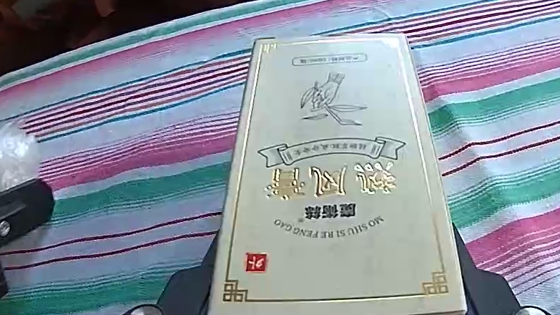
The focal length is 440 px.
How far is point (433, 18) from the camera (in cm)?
24.1
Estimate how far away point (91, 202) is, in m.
0.16
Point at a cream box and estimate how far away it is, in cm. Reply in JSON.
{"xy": [337, 264], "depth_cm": 8.5}
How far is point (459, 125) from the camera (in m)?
0.18
